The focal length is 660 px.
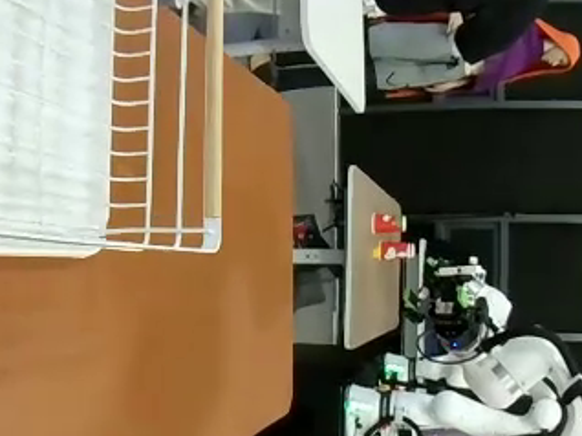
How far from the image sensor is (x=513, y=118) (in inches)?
184.68

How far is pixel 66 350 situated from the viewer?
0.567 m

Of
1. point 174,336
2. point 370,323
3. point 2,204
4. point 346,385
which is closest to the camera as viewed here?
point 2,204

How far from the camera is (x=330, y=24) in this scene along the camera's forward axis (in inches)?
56.10

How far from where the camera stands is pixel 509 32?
7.813ft

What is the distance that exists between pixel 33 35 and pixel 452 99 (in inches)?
181.54

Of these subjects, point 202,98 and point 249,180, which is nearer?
point 202,98

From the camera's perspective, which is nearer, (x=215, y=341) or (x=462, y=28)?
(x=215, y=341)

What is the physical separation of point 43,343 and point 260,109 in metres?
0.654

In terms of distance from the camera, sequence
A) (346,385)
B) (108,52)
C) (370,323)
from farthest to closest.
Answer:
1. (370,323)
2. (346,385)
3. (108,52)

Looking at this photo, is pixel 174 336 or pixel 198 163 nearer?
pixel 174 336

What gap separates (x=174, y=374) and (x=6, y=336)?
31.0 centimetres

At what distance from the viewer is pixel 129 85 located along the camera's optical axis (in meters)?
0.685

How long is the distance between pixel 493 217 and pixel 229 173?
4120 millimetres

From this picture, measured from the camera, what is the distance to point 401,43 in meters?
3.352

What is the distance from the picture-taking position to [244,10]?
2.580 meters

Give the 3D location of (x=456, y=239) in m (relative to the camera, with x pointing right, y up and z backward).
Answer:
(1.231, -0.142, -4.838)

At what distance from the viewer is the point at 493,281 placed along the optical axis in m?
4.760

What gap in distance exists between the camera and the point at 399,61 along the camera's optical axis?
3420 mm

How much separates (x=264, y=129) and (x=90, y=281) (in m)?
0.558

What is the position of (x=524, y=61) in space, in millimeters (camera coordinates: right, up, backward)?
(1209, 826, -3252)

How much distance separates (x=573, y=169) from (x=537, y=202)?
369mm

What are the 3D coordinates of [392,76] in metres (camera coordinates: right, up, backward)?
(0.545, 0.763, -3.484)
